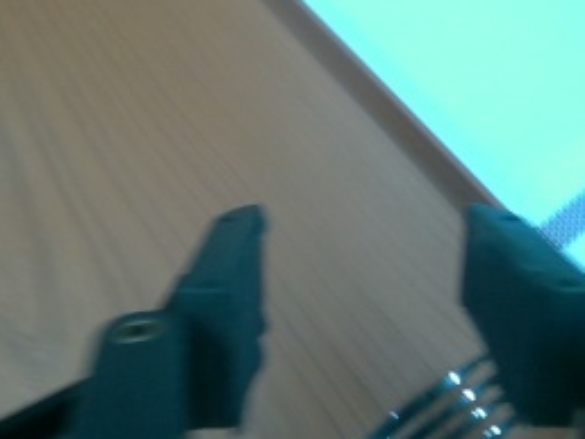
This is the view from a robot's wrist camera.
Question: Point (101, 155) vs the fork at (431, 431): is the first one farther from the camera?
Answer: yes

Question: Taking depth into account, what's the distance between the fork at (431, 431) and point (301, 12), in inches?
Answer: around 7 in

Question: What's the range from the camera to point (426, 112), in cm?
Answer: around 19 cm

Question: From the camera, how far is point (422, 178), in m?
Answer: around 0.18 m

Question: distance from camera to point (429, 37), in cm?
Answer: around 21 cm

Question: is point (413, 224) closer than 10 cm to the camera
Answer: no

